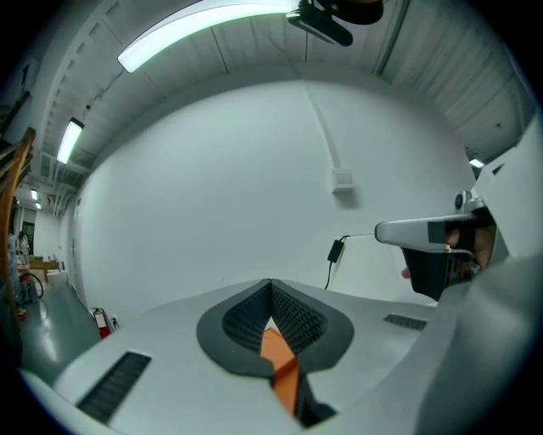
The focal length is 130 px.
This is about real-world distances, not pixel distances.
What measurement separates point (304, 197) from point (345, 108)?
2.198ft

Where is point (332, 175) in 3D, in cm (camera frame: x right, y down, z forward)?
(24.3, -16.9, 47.7)

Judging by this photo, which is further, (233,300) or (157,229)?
(157,229)

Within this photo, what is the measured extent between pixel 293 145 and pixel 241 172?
28.0cm

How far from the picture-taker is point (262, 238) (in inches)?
19.68

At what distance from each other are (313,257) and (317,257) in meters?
0.02

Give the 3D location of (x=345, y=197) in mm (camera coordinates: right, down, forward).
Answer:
(312, -83, 496)

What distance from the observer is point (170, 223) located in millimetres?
556

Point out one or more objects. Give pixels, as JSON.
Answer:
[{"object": "orange box", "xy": [278, 357]}]

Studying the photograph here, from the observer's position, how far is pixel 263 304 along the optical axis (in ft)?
0.31

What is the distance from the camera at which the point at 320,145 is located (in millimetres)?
545

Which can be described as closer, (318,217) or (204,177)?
(318,217)

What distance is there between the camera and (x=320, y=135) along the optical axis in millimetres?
555

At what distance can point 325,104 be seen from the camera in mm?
590

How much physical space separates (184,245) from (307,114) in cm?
93.3

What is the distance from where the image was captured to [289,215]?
1.658ft

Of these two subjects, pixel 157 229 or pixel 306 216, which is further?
pixel 157 229

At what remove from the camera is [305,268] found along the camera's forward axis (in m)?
0.47
